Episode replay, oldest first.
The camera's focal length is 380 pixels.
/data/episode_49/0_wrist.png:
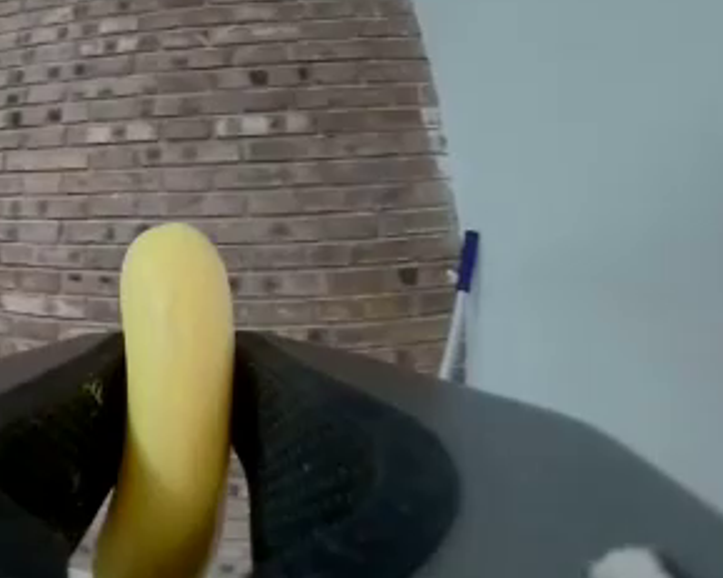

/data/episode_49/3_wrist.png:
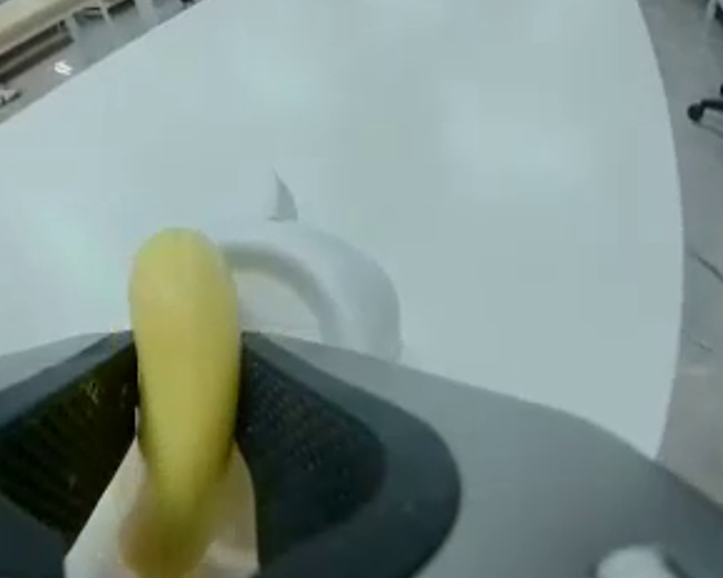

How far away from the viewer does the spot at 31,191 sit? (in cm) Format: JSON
{"result_cm": 21.6}
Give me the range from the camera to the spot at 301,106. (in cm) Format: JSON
{"result_cm": 26.1}
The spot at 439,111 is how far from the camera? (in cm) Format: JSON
{"result_cm": 25.0}
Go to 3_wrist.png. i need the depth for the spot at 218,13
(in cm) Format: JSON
{"result_cm": 38.2}
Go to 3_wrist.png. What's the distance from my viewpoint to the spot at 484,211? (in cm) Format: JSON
{"result_cm": 20.8}
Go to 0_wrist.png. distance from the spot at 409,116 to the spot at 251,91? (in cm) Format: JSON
{"result_cm": 35.0}
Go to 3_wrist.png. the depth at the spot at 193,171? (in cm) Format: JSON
{"result_cm": 22.8}
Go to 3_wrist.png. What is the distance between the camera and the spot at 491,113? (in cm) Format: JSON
{"result_cm": 24.5}
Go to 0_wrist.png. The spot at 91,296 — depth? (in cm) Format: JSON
{"result_cm": 67.5}
